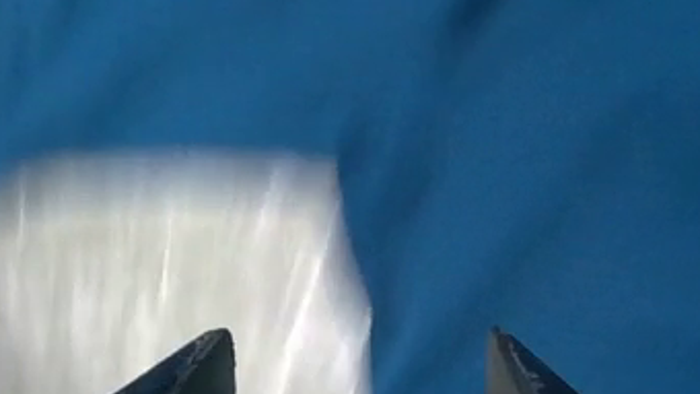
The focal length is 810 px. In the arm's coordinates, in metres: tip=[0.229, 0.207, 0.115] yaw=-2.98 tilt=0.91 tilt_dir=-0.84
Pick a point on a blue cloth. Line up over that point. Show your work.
Blue cloth: pixel (649, 50)
Going straight down, the gripper lands at: (579, 274)
Offset right in the image ≈ 0.017 m
Offset up in the image ≈ 0.062 m
Image right, in the arm's axes = (cos(yaw), sin(yaw)) = (cos(-2.98), sin(-2.98)) = (-0.987, -0.161)
Image up, in the arm's axes = (-sin(yaw), cos(yaw)) = (0.161, -0.987)
Move = offset right * image right + offset up * image up = 0.017 * (-0.987, -0.161) + 0.062 * (0.161, -0.987) = (-0.007, -0.064) m
Target = tip + move = (0.229, 0.207) + (-0.007, -0.064) = (0.222, 0.143) m
Distance to move = sqrt((-0.007)^2 + (-0.064)^2) = 0.064 m
Lined up before moving (within 0.02 m)? 0.064 >= 0.02, so no
